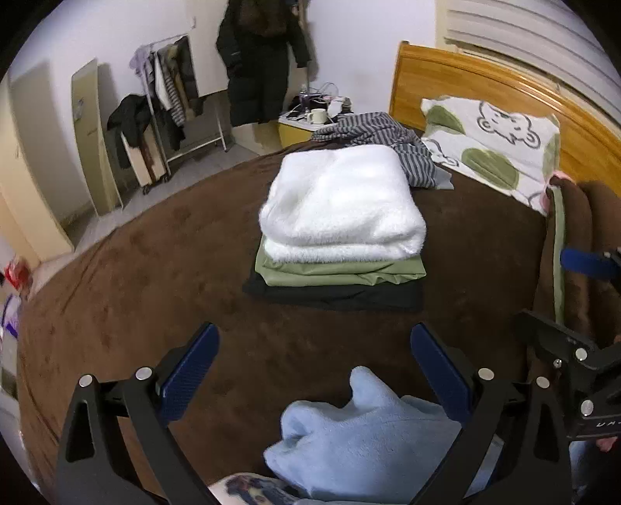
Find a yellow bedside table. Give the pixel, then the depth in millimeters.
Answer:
[295,130], 1453 millimeters

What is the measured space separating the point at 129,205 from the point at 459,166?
86.72 inches

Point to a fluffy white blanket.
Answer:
(342, 202)

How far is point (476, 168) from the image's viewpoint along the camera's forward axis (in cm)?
71.3

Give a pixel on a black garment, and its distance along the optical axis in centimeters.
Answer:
(338, 295), 40.0 centimeters

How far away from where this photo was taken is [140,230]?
1.805 feet

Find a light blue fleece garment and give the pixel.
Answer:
[361, 439]

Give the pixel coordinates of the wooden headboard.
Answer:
(485, 86)

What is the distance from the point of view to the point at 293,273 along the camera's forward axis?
0.41 meters

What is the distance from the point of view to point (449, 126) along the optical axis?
0.79m

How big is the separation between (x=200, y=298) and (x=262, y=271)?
0.432 ft

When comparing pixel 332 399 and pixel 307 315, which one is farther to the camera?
pixel 307 315

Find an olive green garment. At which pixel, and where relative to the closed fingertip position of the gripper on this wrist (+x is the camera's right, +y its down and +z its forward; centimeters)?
(338, 272), offset (4.4, -0.8, 27.5)

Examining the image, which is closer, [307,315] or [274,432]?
[274,432]

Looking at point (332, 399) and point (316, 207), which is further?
point (316, 207)

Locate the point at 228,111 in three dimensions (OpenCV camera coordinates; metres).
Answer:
(-0.774, -1.328, 1.774)

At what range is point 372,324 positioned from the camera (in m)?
0.37

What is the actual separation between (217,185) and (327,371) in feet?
1.99

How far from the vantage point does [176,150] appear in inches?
67.23

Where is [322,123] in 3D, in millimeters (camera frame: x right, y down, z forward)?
(63, -840, 1332)

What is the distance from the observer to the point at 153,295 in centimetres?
40.7

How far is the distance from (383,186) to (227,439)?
49.3 centimetres

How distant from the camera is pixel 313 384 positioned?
0.992 feet
